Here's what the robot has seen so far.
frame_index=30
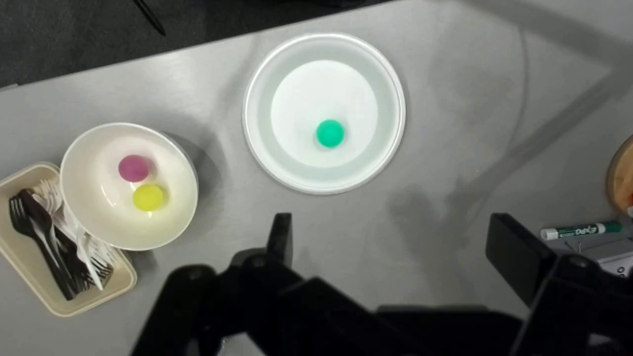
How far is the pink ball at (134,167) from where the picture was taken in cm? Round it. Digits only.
50
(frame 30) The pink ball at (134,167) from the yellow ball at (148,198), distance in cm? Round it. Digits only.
5
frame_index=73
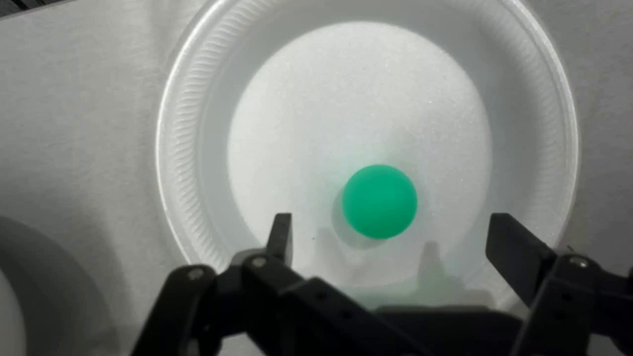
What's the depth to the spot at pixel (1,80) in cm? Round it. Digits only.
21
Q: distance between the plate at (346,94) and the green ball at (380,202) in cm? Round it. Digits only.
7
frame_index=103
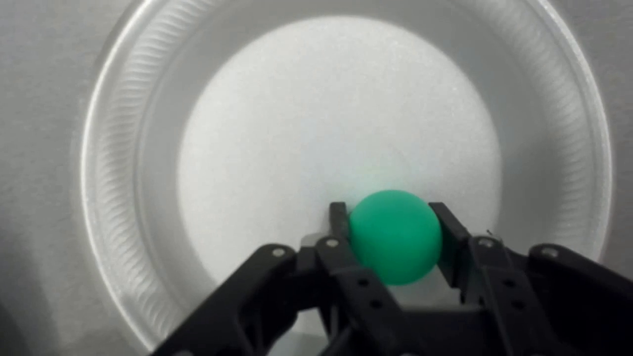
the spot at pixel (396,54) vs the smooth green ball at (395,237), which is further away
spot at pixel (396,54)
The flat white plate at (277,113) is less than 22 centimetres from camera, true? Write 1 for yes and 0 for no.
1
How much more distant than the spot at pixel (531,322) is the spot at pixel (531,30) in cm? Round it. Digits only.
7
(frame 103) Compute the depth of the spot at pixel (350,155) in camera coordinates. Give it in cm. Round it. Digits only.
17
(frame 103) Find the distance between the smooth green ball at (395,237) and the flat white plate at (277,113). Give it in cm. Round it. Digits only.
8
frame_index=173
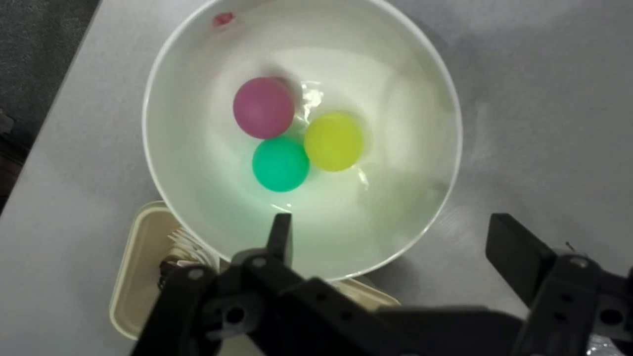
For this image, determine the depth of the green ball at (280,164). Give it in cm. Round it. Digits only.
24
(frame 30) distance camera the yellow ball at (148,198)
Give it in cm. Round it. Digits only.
52
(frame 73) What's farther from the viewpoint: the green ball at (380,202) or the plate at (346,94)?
plate
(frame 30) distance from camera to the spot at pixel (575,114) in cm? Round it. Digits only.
53
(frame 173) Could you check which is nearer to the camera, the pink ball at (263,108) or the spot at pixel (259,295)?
spot at pixel (259,295)
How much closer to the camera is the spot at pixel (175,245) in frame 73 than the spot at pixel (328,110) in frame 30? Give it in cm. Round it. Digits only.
32
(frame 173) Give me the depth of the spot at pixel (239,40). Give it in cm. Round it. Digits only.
22
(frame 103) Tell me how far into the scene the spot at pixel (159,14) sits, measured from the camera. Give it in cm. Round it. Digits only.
15
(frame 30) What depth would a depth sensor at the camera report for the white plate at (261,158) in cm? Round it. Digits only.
52
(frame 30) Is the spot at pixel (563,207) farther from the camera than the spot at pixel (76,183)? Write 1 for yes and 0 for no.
1
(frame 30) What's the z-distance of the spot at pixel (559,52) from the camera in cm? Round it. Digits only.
51
